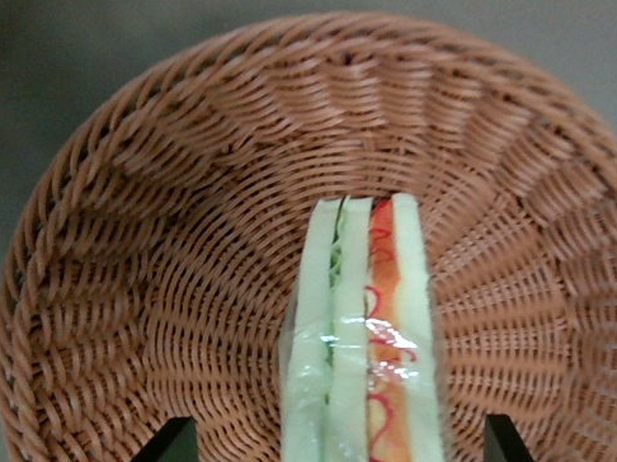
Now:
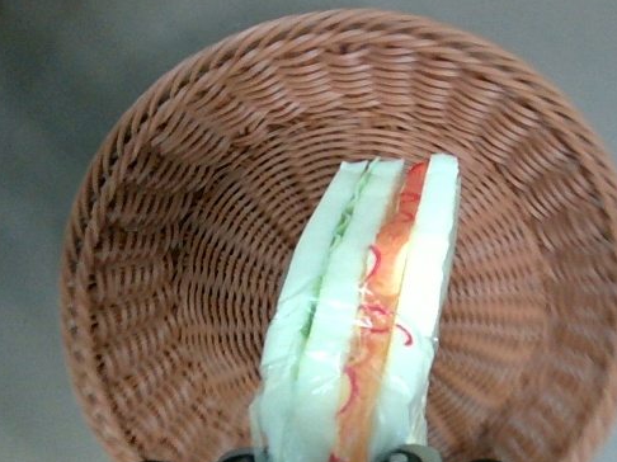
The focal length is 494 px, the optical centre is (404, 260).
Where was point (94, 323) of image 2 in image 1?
[37, 371]
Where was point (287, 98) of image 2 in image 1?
[278, 113]
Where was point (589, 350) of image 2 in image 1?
out of view
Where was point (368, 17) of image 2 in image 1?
[377, 23]
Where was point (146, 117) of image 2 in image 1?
[106, 131]
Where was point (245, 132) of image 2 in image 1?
[229, 151]
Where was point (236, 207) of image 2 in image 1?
[216, 236]
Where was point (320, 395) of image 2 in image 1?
moved
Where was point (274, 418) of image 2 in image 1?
moved
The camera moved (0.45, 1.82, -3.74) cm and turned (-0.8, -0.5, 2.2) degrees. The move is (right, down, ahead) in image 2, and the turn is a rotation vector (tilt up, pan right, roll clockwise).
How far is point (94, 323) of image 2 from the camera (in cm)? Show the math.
Match in image 1: (37, 371)
Lens distortion: small
Without the rotation = (37, 371) rotated by (0.8, 0.5, -2.2) degrees = (49, 377)
Parallax in y = 377 - 323 = 54 px
Pixels from centre = 377 - 260 = 117 px
Depth = (focal length · move down - pixels from centre · move ahead) / parallax = (494 · 1.82 - 117 · (-3.74)) / 54 = (899.08 - (-437.58)) / 54 = 1336.66 / 54 = 24.8 cm
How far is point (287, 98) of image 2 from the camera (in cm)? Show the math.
Match in image 1: (278, 113)
Lens distortion: small
Without the rotation = (278, 113) rotated by (0.8, 0.5, -2.2) degrees = (276, 111)
Parallax in y = 111 - 98 = 13 px
Pixels from centre = 111 - 260 = -149 px
Depth = (focal length · move down - pixels from centre · move ahead) / parallax = (494 · 1.82 - (-149) · (-3.74)) / 13 = (899.08 - 557.26) / 13 = 341.82 / 13 = 26.3 cm
